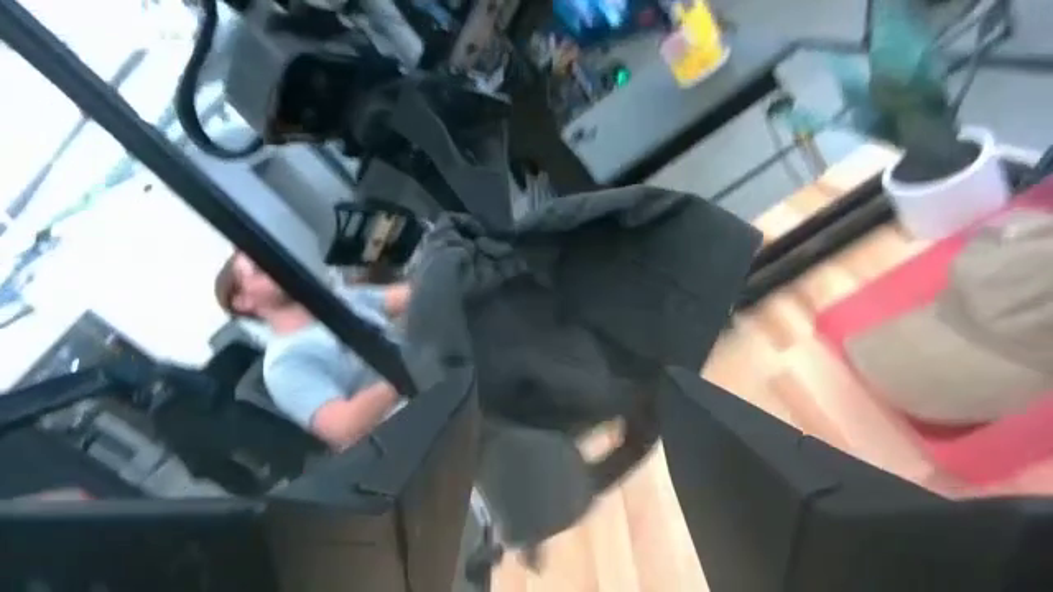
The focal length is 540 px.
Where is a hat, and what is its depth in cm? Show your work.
Pixel: (956, 360)
Edge pixels: (948, 285), (1040, 395)
Apparent span = sqrt((1040 - 948)^2 + (395 - 285)^2) = 143 px
Real span: about 10.5 cm
Depth = focal length * real span / apparent span = 540 * 10.5 / 143 = 39.7 cm
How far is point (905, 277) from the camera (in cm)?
49.2
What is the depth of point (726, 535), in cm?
7.9
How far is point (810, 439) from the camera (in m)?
0.074
